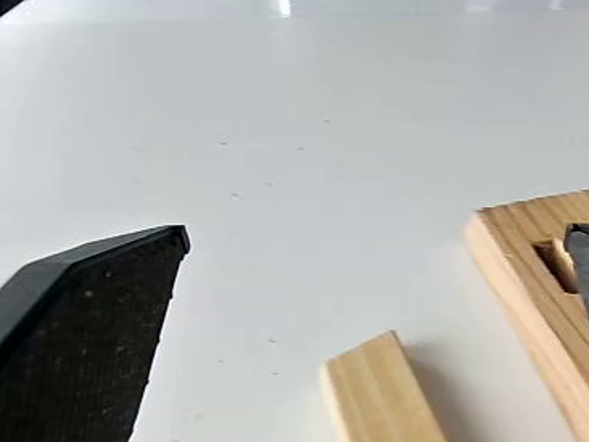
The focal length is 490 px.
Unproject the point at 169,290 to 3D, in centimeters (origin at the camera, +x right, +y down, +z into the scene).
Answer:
(-2.4, 1.3, 10.0)

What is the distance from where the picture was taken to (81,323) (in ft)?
0.24

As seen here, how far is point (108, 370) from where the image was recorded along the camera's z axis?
0.08 meters

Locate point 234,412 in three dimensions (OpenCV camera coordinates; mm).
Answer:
(-24, 81, 214)

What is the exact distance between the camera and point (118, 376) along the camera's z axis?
0.08 meters

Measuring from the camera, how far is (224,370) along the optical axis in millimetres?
231

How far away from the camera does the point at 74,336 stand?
0.07m

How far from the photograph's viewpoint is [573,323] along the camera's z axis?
0.612 ft

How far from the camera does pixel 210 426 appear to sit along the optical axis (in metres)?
0.21

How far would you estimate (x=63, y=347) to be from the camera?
0.227ft

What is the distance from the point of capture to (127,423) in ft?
0.28

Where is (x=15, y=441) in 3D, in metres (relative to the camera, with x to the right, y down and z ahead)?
(-0.031, 0.025, 0.061)
